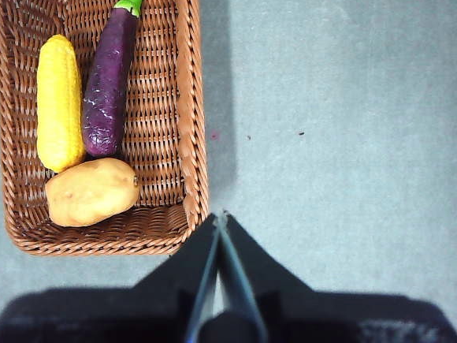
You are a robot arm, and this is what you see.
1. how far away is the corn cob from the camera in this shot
roughly 32.6 cm
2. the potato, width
roughly 5.6 cm
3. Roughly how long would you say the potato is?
roughly 8.5 cm
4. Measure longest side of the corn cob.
roughly 12.9 cm
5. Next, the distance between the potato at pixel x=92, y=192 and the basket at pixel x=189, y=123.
roughly 10.7 cm
